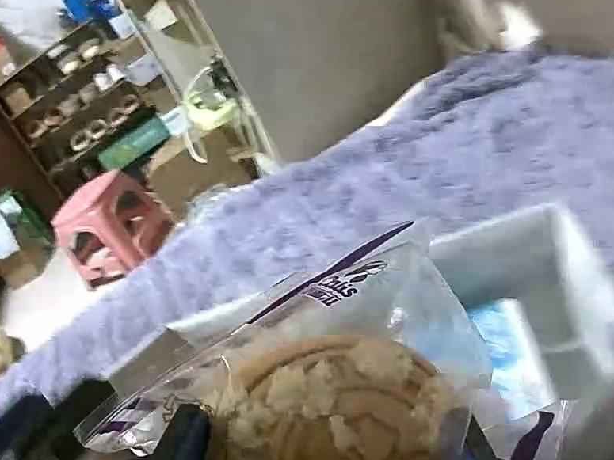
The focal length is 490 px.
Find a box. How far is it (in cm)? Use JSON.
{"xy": [176, 179], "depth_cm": 127.1}
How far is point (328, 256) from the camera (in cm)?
43.9
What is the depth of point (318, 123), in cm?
68.4
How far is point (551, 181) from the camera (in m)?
0.38
